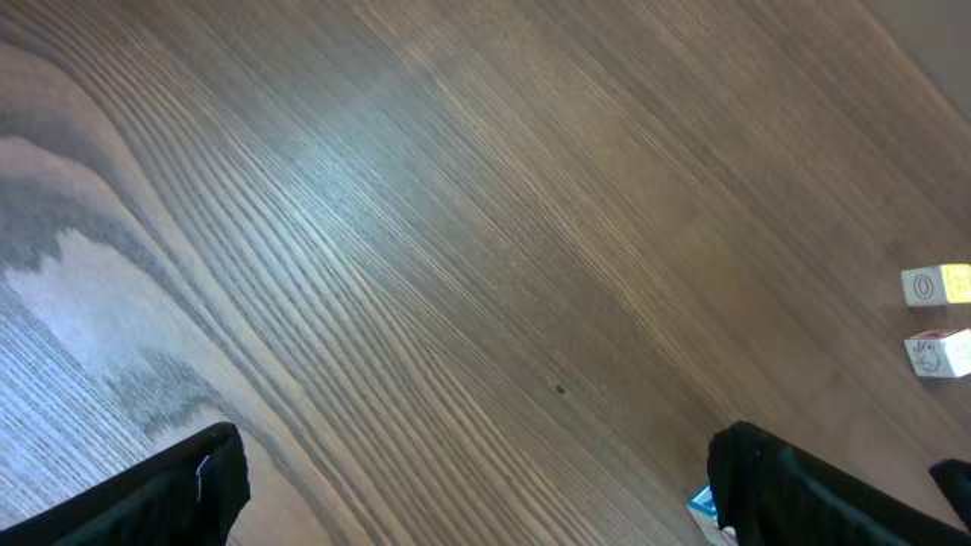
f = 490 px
Can you tell how far the white cube at <938, 348> is from the camera? I need it in centimeters. -> I'd say 36.7 centimeters.
Camera view: the white cube at <938, 348> left or right of the gripper? -> Right, as far as I can tell.
